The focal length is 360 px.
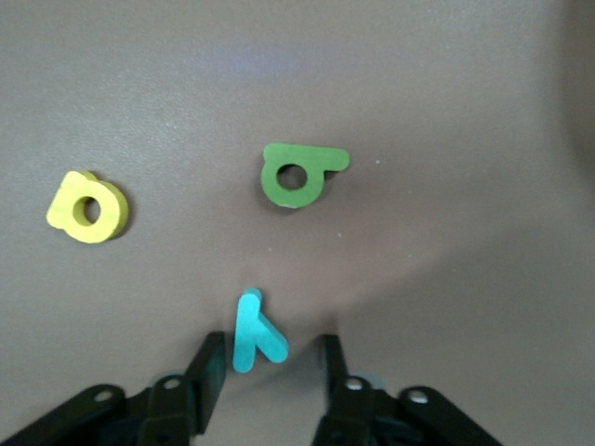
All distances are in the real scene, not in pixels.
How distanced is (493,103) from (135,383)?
0.621 ft

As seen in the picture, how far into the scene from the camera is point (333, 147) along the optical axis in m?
0.142

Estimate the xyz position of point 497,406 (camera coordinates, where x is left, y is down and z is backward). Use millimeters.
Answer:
(-89, 82, -160)

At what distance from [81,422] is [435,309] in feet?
0.431

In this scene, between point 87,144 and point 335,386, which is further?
point 87,144

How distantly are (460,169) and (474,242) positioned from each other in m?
0.031

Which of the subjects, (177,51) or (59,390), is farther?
(59,390)

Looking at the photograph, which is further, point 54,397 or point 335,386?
point 54,397

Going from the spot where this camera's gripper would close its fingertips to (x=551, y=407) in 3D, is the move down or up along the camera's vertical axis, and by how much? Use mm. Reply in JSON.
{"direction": "down", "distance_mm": 23}

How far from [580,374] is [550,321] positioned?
0.097 ft

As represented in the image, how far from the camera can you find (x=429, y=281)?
0.495ft

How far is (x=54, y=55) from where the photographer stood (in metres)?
0.135

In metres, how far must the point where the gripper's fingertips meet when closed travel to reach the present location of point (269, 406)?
0.022

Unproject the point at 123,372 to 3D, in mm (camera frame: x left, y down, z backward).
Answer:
(77, 64, -155)

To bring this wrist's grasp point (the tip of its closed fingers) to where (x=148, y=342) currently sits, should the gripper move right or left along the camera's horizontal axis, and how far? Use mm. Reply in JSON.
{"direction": "left", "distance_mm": 54}

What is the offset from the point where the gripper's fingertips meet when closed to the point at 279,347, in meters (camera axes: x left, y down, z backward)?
(-0.002, -0.009, 0.018)

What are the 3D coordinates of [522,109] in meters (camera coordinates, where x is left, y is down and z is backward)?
(-0.088, -0.045, -0.140)

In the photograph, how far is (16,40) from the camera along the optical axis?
0.134 meters

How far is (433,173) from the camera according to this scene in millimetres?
144

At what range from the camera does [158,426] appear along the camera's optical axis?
91 mm

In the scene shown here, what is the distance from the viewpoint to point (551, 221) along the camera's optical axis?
0.484 ft

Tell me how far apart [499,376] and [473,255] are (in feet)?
0.190

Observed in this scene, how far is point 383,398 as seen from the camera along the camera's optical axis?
0.117m

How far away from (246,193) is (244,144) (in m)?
0.019

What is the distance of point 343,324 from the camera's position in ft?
0.504
